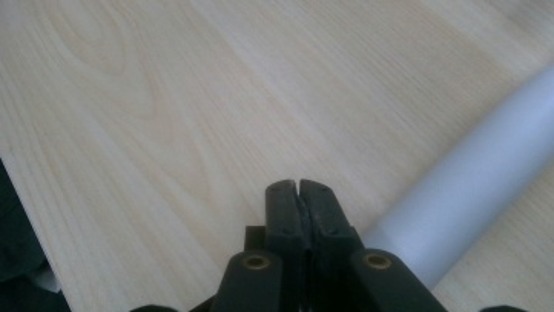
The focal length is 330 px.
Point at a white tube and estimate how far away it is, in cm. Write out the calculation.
Position in the image: (441, 219)
Edges: (470, 134), (524, 188)
Size in the image = √((524 − 470)² + (188 − 134)²) = 76 px
True size ≈ 2.7 cm
Depth = focal length × true size ÷ size in the image = 330 × 2.7 ÷ 76 = 11.7 cm
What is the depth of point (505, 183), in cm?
11.8
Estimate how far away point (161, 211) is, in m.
0.130
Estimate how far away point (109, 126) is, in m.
0.144
